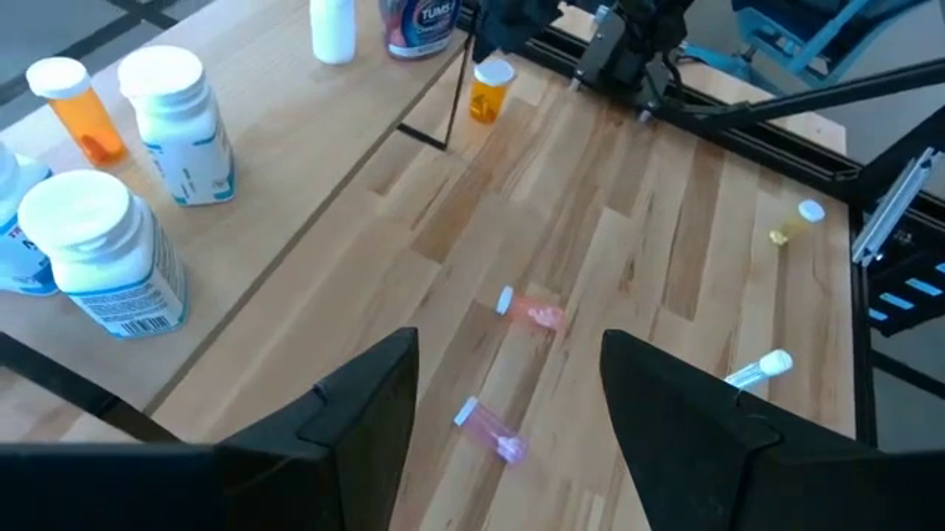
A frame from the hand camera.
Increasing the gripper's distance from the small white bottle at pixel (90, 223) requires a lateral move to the right.
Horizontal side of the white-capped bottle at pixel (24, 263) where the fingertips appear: right
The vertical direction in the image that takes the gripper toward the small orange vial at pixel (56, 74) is up.
